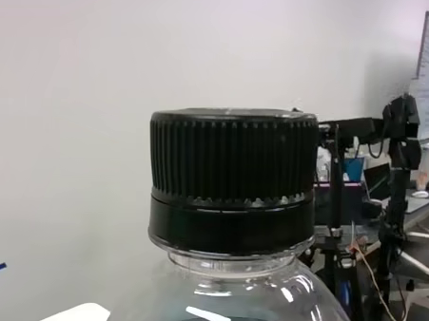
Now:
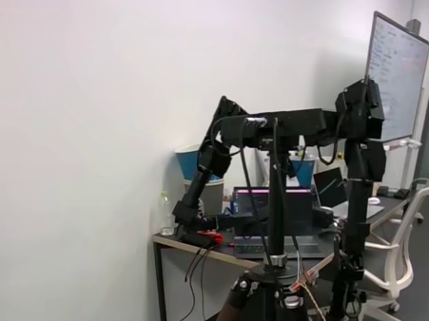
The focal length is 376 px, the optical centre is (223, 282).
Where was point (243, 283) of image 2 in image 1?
[307, 251]
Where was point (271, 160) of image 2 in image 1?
[332, 155]
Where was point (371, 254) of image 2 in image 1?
[418, 244]
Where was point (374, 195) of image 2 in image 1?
[422, 188]
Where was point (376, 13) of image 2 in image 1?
[427, 13]
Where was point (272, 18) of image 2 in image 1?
[326, 27]
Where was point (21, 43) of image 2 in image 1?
[123, 68]
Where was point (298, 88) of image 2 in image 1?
[349, 90]
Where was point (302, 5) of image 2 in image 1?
[354, 12]
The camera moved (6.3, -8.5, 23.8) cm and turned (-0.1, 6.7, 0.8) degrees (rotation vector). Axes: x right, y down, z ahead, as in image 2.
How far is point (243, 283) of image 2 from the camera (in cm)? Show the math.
Match in image 1: (307, 251)
Lens distortion: small
Without the rotation = (307, 251) rotated by (0.1, -6.7, -0.8) degrees = (261, 250)
Shift in y = 250 - 283 = -33 px
Pixels from centre = 250 - 282 = -32 px
Depth = (focal length × move down - pixels from centre × move ahead) / shift = (376 × (-8.5) - (-32) × 23.8) / (-33) = (-3196 - (-761.6)) / (-33) = -2434.4 / (-33) = 73.8 cm
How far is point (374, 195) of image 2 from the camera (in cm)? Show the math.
Match in image 1: (422, 188)
Lens distortion: small
Without the rotation = (422, 188) rotated by (0.1, -6.7, -0.8) degrees = (368, 190)
Shift in x = 368 - 374 = -6 px, too small to triangulate
Depth by eye ≈ 245.6 cm
